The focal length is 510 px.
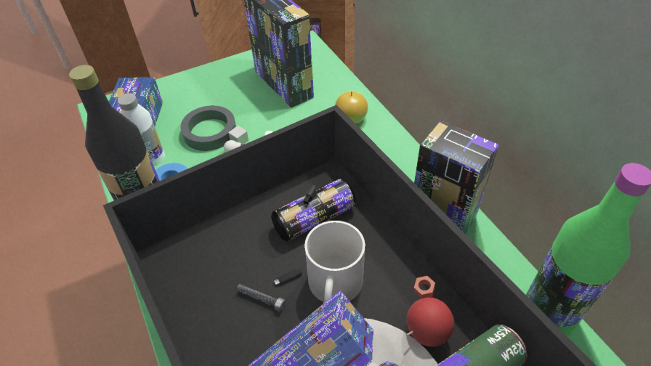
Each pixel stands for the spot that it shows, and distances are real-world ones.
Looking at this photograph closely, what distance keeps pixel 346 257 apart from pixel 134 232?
1.082 ft

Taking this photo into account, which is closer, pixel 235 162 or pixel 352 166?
pixel 235 162

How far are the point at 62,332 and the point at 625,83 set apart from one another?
145.1 cm

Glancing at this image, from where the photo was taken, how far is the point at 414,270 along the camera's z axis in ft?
2.592

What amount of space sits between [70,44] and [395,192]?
2.112m

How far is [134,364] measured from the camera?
135.3cm

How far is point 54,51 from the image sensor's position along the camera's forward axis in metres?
2.320

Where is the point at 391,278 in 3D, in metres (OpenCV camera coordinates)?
(0.101, 0.145, 0.782)

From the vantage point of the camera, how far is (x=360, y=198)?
0.887 metres

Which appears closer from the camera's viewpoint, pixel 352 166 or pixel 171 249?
pixel 171 249

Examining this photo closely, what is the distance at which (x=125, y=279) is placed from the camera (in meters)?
1.526

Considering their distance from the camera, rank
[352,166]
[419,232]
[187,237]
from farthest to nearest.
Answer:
1. [352,166]
2. [187,237]
3. [419,232]

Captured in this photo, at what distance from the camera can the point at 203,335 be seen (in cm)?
73.0

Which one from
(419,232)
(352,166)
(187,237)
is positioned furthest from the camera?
(352,166)

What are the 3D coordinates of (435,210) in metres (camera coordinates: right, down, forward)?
(0.154, 0.038, 0.718)

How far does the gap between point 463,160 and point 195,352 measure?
0.457 meters

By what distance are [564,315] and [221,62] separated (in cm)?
86.5

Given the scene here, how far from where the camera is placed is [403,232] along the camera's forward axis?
0.830m

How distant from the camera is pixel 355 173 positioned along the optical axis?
2.953 feet

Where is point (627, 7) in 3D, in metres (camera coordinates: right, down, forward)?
(0.370, -0.215, 0.630)

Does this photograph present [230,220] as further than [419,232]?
Yes

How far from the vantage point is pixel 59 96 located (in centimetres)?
210.5

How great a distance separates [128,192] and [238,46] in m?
1.456
